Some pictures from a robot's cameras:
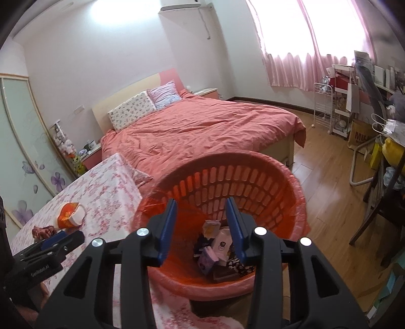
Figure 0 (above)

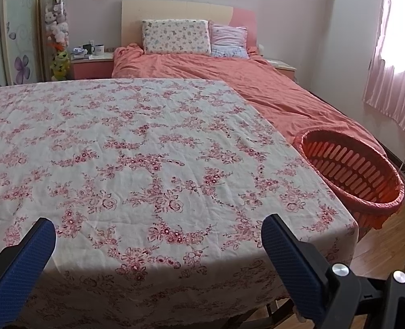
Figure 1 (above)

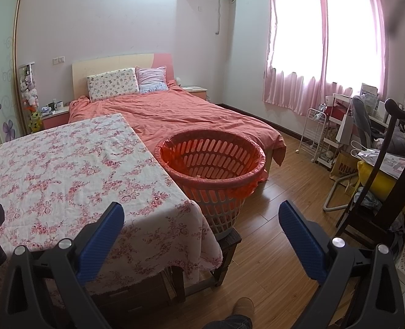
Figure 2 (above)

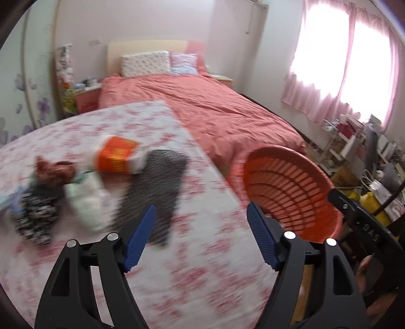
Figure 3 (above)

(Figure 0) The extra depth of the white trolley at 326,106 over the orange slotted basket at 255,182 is 113.7 cm.
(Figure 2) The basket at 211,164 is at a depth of 63.3 cm.
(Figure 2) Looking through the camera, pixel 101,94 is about 197.7 cm away.
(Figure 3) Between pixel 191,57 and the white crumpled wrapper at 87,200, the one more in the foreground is the white crumpled wrapper at 87,200.
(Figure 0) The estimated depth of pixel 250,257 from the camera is 6.4 cm.
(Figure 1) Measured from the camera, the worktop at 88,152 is 34.3 cm away.
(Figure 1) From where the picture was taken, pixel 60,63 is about 202.7 cm away.
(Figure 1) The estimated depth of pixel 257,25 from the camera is 259.4 cm.
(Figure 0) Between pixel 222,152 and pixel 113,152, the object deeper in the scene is pixel 113,152.
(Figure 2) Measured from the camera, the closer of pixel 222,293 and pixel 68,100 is pixel 222,293.
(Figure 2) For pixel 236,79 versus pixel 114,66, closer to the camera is pixel 114,66.
